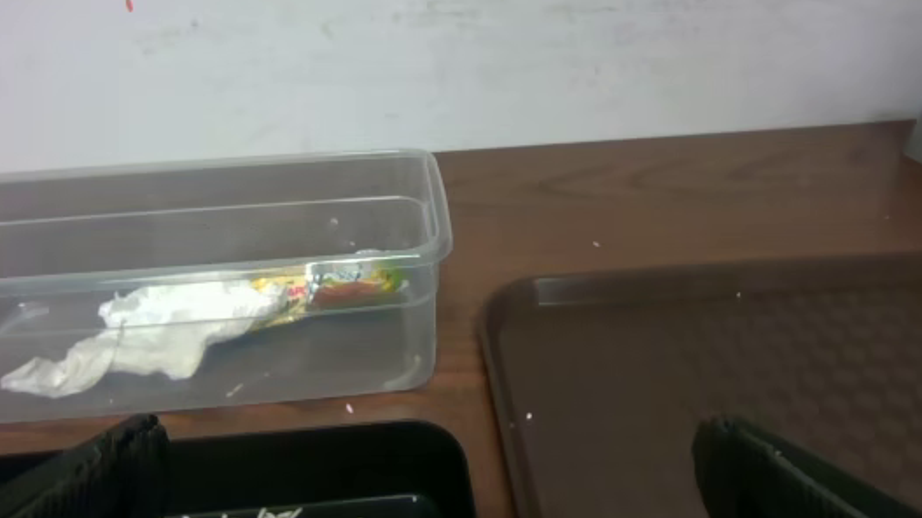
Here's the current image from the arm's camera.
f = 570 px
I want to know the distance between the gripper fingertips and the white tissue at (149, 345). Tell me briefly.
Around 0.23 m to the white tissue at (149, 345).
